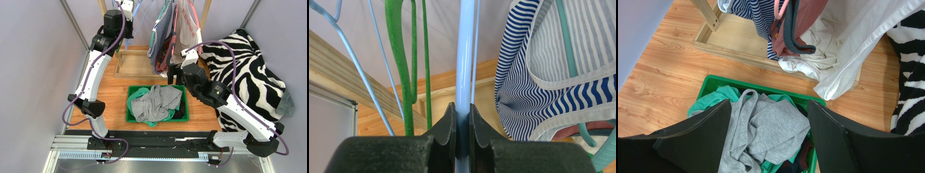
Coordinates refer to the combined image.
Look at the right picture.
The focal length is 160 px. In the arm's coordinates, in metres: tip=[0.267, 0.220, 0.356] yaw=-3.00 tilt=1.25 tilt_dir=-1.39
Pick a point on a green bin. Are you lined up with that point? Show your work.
Green bin: pixel (707, 83)
Going straight down, the gripper lands at: (781, 127)
Error right in the image ≈ -0.231 m
Error up in the image ≈ 0.146 m
Image right, in the arm's axes = (cos(yaw), sin(yaw)) = (cos(-3.00), sin(-3.00)) = (-0.990, -0.141)
Image up, in the arm's axes = (-sin(yaw), cos(yaw)) = (0.141, -0.990)
Move = error right * image right + error up * image up = -0.231 * (-0.990, -0.141) + 0.146 * (0.141, -0.990) = (0.249, -0.112) m
Target = tip + move = (0.267, 0.220) + (0.249, -0.112) = (0.516, 0.108) m
Distance to move = sqrt(0.249^2 + (-0.112)^2) = 0.273 m
Lined up (within 0.02 m)? 0.273 >= 0.02, so no
